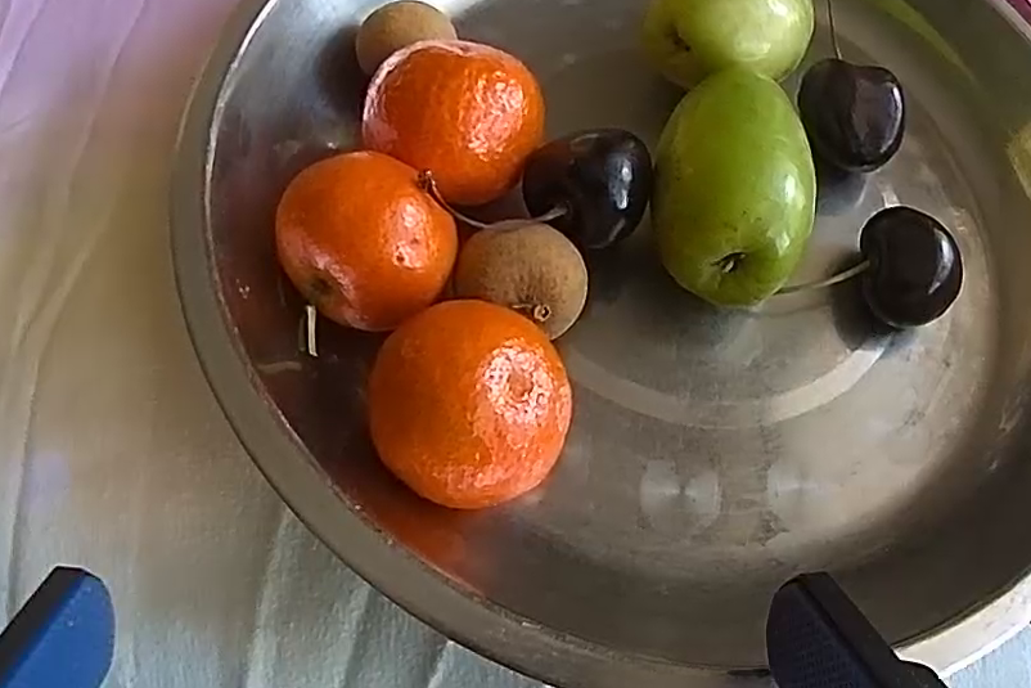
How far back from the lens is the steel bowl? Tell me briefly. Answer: Close to 15.0 cm.
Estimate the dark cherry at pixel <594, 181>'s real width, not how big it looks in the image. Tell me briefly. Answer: The dark cherry at pixel <594, 181>: about 2.7 cm.
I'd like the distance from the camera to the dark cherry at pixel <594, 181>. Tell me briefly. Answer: The dark cherry at pixel <594, 181> sits about 15.5 cm away.
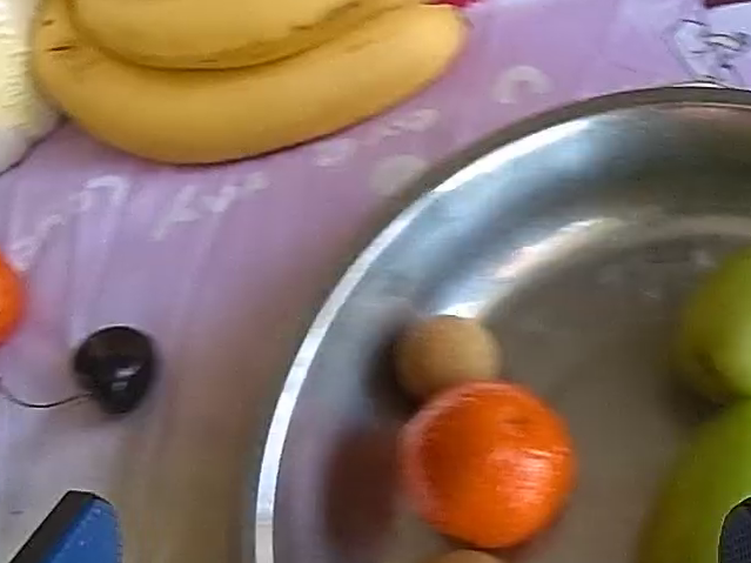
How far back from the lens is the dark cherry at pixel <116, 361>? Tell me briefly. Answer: Close to 20.8 cm.
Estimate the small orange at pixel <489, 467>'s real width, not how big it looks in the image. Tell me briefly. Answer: The small orange at pixel <489, 467>: about 4.0 cm.
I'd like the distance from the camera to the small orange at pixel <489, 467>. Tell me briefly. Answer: The small orange at pixel <489, 467> sits about 15.8 cm away.
